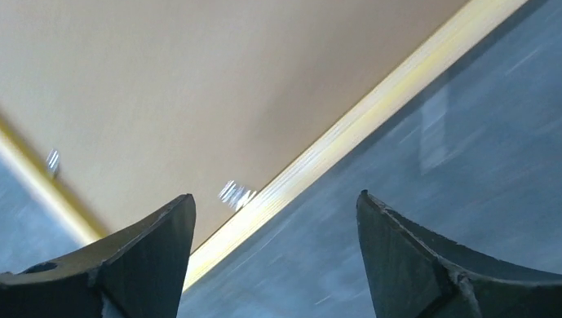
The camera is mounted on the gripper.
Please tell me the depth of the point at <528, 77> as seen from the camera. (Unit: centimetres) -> The depth is 16.1 centimetres.
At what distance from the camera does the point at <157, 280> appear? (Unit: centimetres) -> About 10.3 centimetres from the camera.
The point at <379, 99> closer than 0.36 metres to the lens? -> Yes.
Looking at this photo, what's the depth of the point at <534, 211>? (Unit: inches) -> Around 6.9 inches.
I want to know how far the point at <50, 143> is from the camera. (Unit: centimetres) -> I'd estimate 24.5 centimetres.
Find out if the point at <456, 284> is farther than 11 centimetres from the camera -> No.
